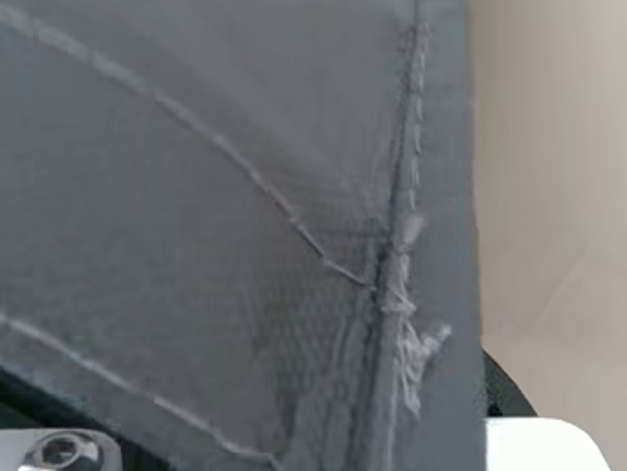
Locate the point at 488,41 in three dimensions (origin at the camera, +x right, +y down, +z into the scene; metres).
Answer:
(0.077, -0.086, 0.317)

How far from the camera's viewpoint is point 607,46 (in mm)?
268

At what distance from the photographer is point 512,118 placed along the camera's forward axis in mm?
291

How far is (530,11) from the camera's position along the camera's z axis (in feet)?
0.997

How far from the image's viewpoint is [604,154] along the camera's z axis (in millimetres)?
253

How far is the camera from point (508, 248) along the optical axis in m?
0.269

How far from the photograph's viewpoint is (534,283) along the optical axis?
25.6 centimetres

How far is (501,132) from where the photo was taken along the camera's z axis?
0.959ft

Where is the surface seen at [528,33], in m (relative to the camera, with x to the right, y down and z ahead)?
(0.090, -0.084, 0.301)

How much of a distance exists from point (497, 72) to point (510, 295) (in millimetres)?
102

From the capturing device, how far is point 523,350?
250mm

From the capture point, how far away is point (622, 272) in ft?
0.765

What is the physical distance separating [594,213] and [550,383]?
0.059 meters

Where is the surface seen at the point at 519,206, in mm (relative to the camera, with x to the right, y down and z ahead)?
(76, -11, 272)
